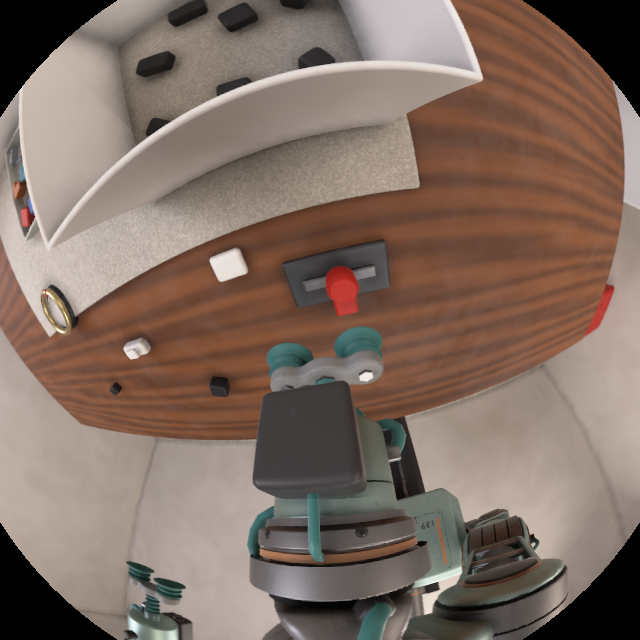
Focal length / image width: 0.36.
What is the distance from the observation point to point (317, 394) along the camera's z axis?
0.235 ft

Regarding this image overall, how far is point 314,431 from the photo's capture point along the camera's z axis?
61 mm

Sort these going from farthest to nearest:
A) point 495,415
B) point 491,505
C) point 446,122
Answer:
1. point 495,415
2. point 491,505
3. point 446,122

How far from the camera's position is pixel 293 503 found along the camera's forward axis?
6.1cm

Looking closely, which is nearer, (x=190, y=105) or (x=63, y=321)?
(x=190, y=105)

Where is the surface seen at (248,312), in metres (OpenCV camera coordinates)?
(-0.079, -0.008, 0.242)

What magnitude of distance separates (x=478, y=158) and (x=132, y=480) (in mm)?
3347

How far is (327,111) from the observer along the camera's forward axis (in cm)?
8.1

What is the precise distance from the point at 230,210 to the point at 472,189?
0.762 ft

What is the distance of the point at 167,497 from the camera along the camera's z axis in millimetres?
1527

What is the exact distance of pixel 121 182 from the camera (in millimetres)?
61

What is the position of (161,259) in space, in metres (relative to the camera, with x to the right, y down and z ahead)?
(-0.162, -0.062, 0.189)

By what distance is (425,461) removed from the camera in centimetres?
148.6

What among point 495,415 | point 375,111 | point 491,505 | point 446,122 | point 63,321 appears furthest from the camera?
point 495,415

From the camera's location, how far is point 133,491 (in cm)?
143.8

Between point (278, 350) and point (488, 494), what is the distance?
6.859 ft

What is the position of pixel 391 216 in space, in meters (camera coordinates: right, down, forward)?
(0.065, -0.095, 0.187)

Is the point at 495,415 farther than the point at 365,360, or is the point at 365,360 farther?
the point at 495,415

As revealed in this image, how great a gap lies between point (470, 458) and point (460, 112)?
213.5 cm

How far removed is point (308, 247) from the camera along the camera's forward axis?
0.203 metres

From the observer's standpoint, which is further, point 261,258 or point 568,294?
point 568,294

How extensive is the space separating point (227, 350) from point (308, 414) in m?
0.238

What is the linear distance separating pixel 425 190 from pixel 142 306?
0.343 m
